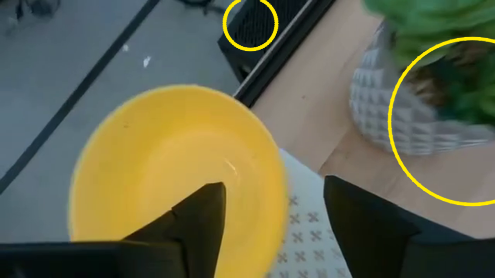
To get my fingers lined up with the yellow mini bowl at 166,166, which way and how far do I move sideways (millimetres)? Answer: left 67 mm
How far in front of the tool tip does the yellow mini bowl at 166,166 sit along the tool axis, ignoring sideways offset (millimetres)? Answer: 57 mm
